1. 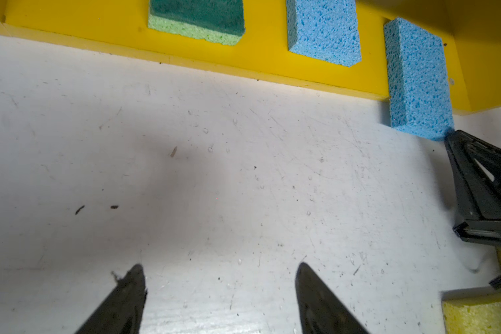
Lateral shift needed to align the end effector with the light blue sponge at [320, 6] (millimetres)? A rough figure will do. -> Right 99 millimeters
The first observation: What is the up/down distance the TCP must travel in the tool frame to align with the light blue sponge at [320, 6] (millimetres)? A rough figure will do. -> Up 103 millimeters
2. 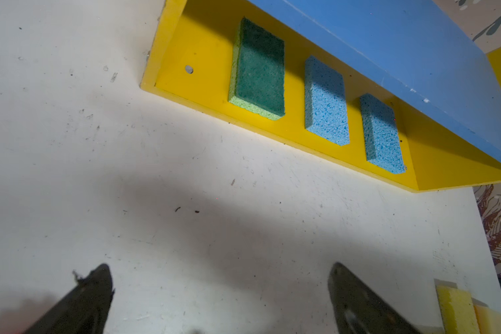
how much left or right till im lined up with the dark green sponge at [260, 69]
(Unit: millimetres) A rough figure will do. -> Right 53 millimeters
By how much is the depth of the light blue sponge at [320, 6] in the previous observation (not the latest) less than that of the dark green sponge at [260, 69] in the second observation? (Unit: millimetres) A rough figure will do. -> 63 millimeters
